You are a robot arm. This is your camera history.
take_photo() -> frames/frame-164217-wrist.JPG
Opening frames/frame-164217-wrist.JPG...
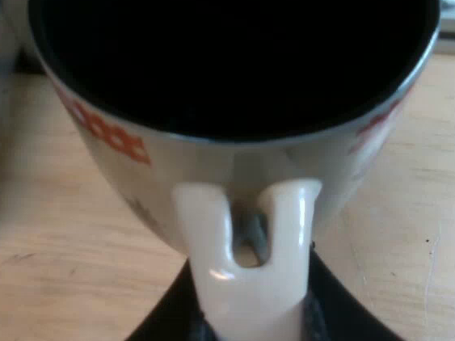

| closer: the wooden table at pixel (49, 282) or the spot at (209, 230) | the spot at (209, 230) |
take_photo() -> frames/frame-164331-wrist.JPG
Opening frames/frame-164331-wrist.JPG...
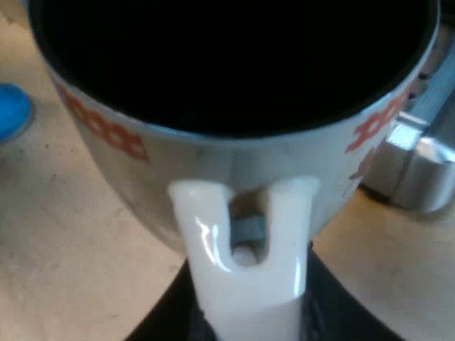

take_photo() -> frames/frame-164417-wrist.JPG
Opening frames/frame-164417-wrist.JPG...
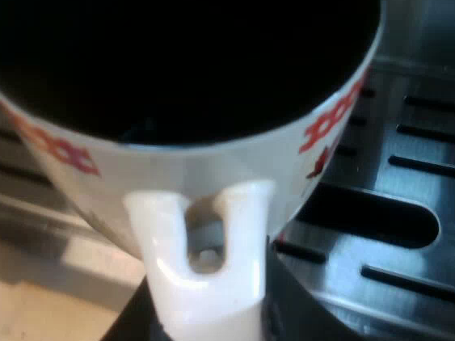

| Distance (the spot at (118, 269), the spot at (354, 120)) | 13.3 centimeters |
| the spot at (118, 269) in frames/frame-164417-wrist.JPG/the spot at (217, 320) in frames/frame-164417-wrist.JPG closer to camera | the spot at (217, 320) in frames/frame-164417-wrist.JPG |
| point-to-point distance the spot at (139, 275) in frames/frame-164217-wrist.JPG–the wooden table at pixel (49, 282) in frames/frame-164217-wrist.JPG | 4.6 centimeters |
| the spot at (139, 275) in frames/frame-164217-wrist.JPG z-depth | 25.8 centimeters |
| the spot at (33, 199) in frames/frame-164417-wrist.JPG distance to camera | 23.5 centimeters |
